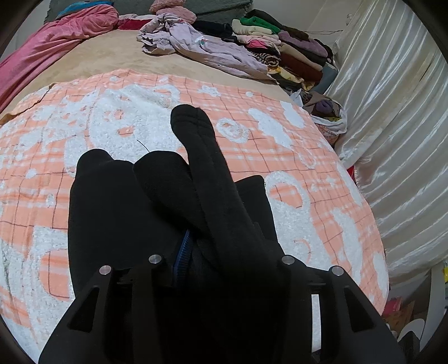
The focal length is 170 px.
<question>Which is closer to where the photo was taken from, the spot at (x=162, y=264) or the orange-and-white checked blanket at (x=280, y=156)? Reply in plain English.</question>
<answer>The closer one is the spot at (x=162, y=264).</answer>
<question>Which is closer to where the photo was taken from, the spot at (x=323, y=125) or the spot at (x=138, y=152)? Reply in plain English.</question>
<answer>The closer one is the spot at (x=138, y=152).</answer>
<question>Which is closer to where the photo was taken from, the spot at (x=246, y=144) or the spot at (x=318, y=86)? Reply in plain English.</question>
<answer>The closer one is the spot at (x=246, y=144).</answer>
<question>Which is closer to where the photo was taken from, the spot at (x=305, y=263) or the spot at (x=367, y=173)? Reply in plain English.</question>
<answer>The closer one is the spot at (x=305, y=263).</answer>
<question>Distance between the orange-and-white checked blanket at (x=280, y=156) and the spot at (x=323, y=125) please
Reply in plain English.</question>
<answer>Around 115.5 centimeters, point to point.</answer>
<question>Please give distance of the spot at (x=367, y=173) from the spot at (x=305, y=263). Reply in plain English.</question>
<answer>Around 150.6 centimeters.</answer>
